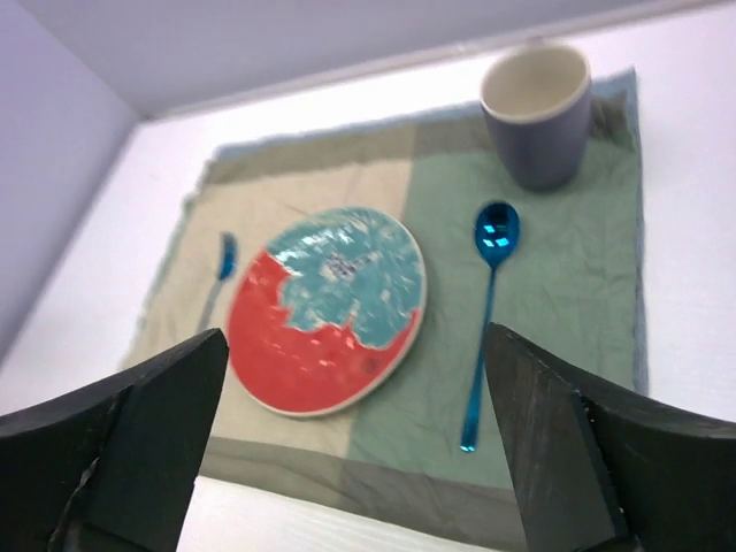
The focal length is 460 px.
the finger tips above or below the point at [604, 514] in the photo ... Above.
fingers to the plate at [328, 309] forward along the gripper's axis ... 17.7 cm.
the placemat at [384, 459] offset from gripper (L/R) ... 1.6 cm right.
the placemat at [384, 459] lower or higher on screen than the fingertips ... Lower.
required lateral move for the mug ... Right.
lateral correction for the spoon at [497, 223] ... 11.4 cm right.
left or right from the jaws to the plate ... Left.
